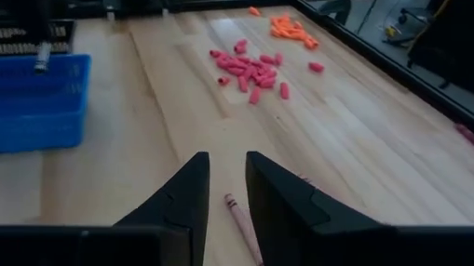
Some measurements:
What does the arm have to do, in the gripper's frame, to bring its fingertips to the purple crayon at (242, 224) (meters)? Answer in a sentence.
It needs 0.027 meters to the right, 0.137 meters down and 0.122 meters forward.
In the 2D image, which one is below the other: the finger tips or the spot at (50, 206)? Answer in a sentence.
In the 2D image, the spot at (50, 206) is below the finger tips.
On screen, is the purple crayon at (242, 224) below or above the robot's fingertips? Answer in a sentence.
In the shot, the purple crayon at (242, 224) is below the robot's fingertips.
